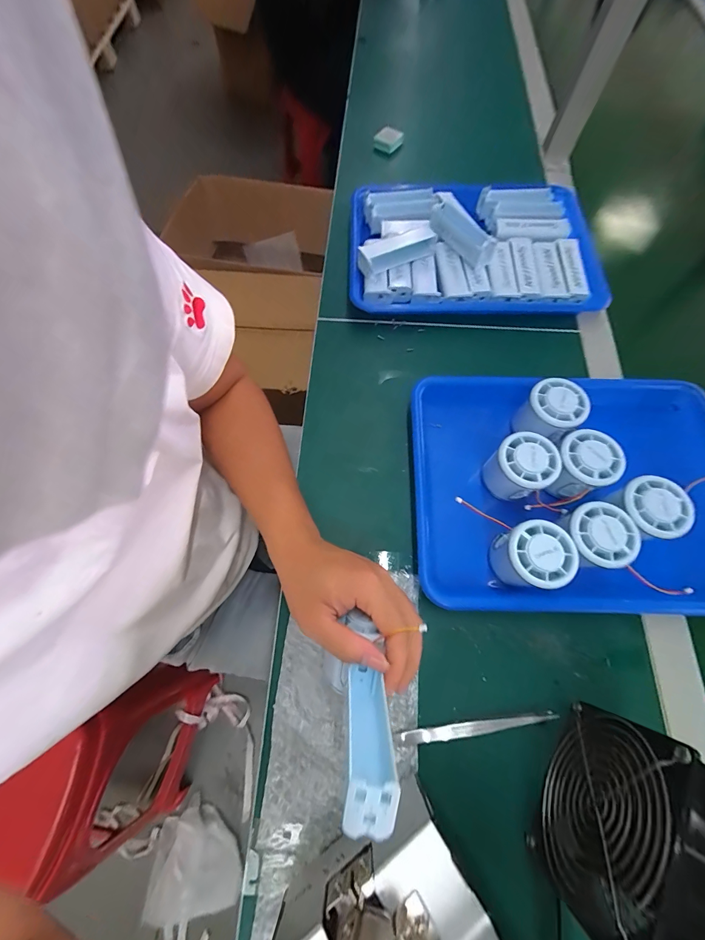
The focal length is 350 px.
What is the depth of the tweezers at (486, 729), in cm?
29.8
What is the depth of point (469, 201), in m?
0.469
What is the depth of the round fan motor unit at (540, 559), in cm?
32.4
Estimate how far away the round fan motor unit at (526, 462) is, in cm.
35.7
